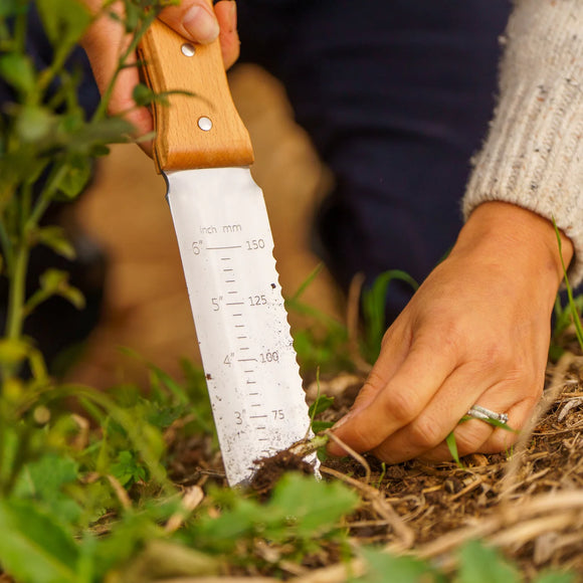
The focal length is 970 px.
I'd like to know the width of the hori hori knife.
About 1.5 inches.
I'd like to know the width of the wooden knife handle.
About 1.4 inches.
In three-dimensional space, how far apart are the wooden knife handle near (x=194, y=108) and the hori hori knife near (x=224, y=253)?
approx 2.6 inches
